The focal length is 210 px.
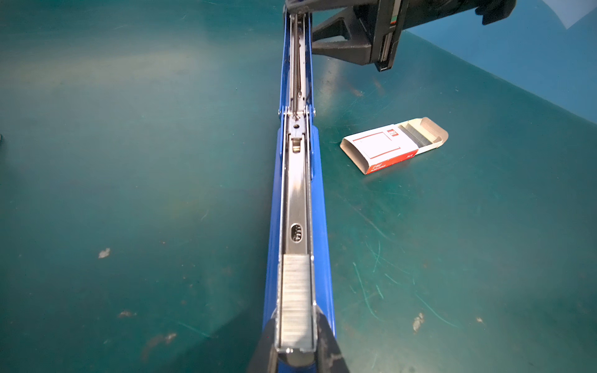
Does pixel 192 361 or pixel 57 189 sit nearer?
pixel 192 361

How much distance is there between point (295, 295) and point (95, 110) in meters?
0.231

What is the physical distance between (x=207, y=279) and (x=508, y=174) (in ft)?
0.993

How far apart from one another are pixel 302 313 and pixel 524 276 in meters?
0.185

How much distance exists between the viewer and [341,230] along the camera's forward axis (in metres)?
0.152

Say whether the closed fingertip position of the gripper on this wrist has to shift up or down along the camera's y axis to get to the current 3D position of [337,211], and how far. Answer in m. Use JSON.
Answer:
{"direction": "up", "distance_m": 0.047}

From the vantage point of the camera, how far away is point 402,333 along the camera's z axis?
0.120 meters

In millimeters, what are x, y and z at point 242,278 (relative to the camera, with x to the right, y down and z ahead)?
(-31, 39, 124)

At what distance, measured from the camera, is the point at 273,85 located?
9.89 inches

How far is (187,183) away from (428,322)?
0.596ft

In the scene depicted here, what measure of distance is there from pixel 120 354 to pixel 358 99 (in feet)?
0.977

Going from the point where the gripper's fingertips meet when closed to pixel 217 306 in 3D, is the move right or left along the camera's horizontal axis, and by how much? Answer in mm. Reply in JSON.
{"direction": "left", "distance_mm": 41}

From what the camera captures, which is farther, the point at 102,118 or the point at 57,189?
the point at 102,118

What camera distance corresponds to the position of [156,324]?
0.105 m

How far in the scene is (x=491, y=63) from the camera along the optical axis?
0.403 metres

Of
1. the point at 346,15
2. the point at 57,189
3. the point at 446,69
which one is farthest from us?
the point at 446,69

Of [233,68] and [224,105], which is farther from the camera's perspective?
[233,68]

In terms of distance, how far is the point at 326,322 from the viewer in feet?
0.246

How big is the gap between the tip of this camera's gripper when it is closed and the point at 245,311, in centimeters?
3.3

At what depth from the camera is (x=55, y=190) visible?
13.7cm

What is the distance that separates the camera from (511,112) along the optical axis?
31.1cm

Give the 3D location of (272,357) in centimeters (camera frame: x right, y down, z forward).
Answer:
(-0.7, 4.7, 6.9)

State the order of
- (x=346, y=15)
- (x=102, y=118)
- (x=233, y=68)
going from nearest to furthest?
(x=102, y=118)
(x=346, y=15)
(x=233, y=68)

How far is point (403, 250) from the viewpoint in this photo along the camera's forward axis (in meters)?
0.150

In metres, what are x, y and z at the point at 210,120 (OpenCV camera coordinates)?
(-0.080, -0.076, 0.198)

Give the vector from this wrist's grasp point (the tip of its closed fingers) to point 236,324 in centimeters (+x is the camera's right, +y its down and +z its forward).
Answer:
(-3.0, 0.7, 1.6)

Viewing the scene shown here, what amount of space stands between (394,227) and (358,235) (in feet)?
0.105
